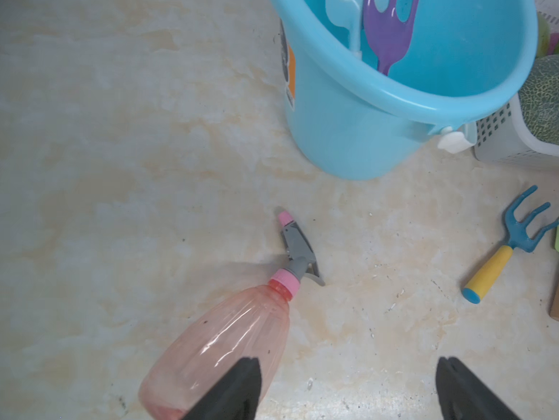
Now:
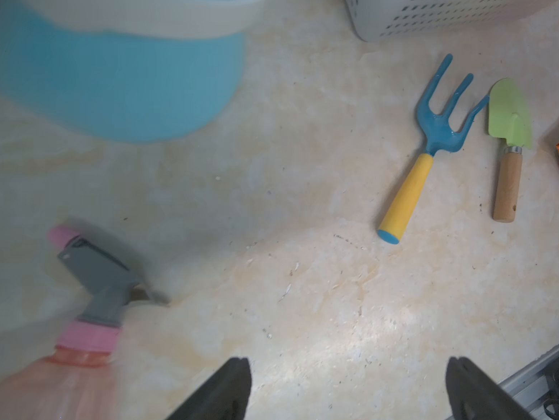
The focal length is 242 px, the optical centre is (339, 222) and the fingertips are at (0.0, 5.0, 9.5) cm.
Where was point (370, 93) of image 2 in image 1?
[474, 193]
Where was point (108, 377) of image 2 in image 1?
[286, 315]
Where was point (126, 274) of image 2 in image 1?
[311, 254]
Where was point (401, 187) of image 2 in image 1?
[485, 263]
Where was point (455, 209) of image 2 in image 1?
[521, 296]
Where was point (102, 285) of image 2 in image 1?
[297, 255]
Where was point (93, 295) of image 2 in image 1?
[289, 259]
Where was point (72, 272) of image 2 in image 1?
[282, 241]
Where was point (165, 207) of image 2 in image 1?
[337, 221]
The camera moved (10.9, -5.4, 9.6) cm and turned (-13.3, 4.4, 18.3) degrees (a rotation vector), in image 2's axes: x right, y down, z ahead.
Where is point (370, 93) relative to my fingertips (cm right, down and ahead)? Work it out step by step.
In image 1: (474, 193)
Lens distortion: small
Without the rotation = (474, 193) rotated by (13.3, -4.4, -18.3) degrees = (435, 96)
Parallax in x = 435 − 370 = 65 px
Pixels from centre = 435 − 339 = 96 px
Depth = (focal length × move right − pixels from centre × move ahead) / parallax = (242 × 10.9 − 96 × 9.6) / 65 = (2637.8 − 921.6) / 65 = 1716.2 / 65 = 26.4 cm
Right of the camera ≈ 3.4 cm
Down from the camera ≈ -13.2 cm
Offset = (right, down, depth) − fingertips = (3.4, -13.2, 26.4) − (0.0, 5.0, 9.5) = (3.4, -18.2, 16.9) cm
Between the fingers? no
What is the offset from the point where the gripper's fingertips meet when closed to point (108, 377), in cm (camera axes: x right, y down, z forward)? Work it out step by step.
In image 1: (286, 315)
Lens distortion: small
Without the rotation = (286, 315) rotated by (13.3, -4.4, -18.3) degrees = (292, 270)
Parallax in x = 292 − 108 = 184 px
Pixels from centre = 292 − 339 = -47 px
Depth = (focal length × move right − pixels from centre × move ahead) / parallax = (242 × 10.9 − (-47) × 9.6) / 184 = (2637.8 − (-451.2)) / 184 = 3089 / 184 = 16.8 cm
Right of the camera ≈ -16.2 cm
Down from the camera ≈ 10.1 cm
Offset = (right, down, depth) − fingertips = (-16.2, 10.1, 16.8) − (0.0, 5.0, 9.5) = (-16.2, 5.1, 7.3) cm
Between the fingers? no
